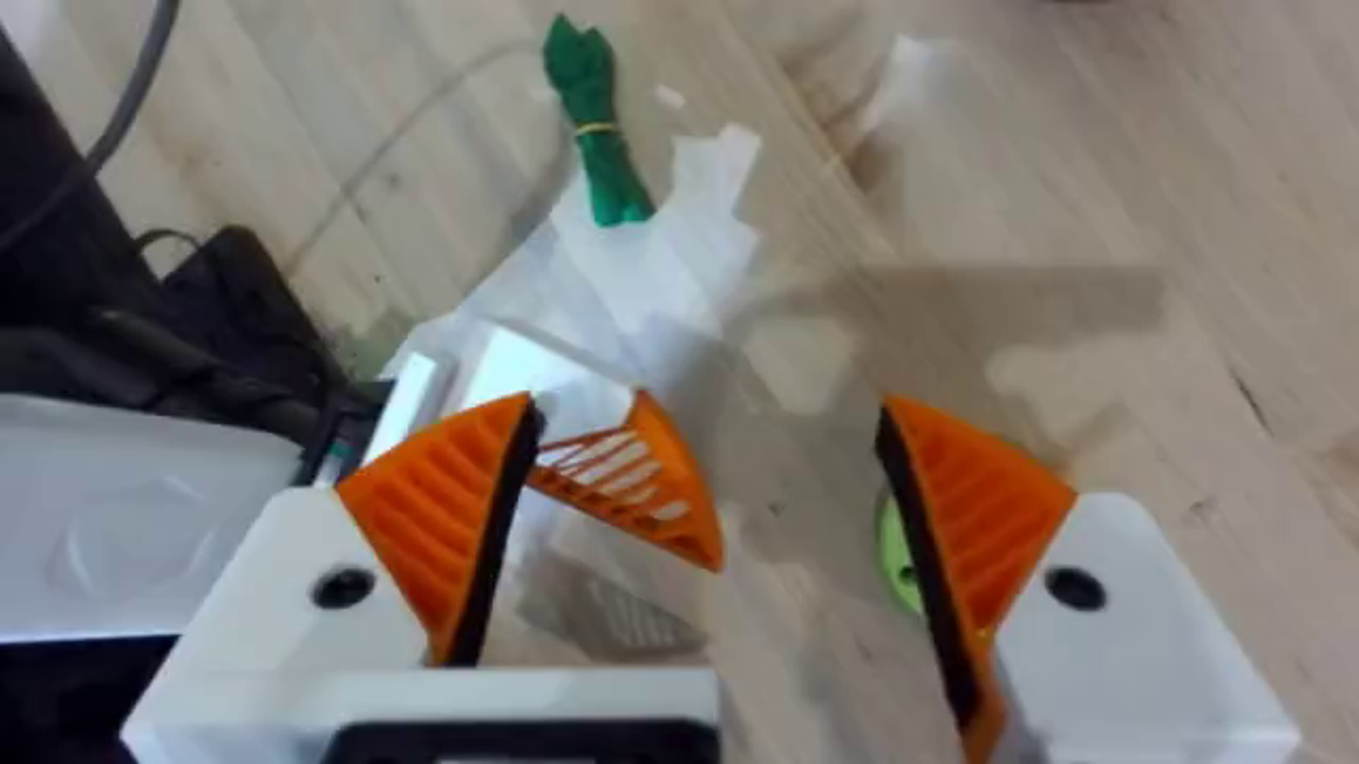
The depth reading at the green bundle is 374mm.
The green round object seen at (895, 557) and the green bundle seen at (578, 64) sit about 279mm from each other.
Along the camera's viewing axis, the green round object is 366mm out.
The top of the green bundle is 22mm above the table.
